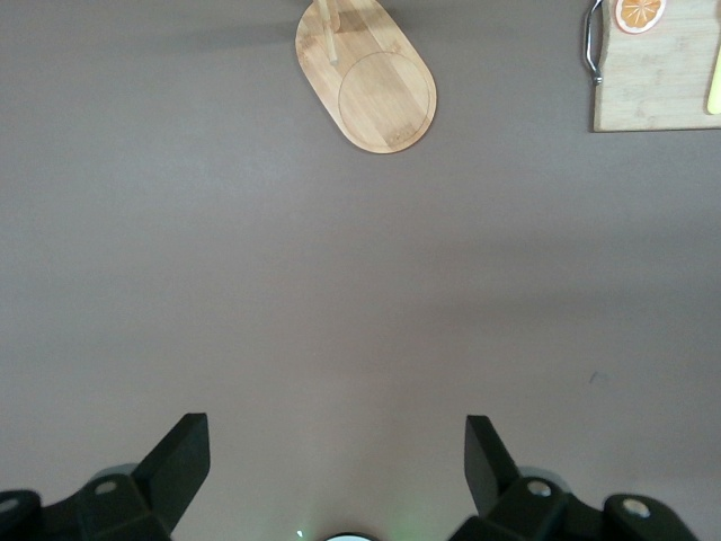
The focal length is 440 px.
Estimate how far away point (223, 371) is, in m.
0.657
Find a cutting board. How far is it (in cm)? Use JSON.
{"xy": [657, 70], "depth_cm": 55.4}
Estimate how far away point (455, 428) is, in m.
0.664
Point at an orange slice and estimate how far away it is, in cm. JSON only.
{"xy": [632, 19], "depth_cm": 54.1}
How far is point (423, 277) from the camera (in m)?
0.625
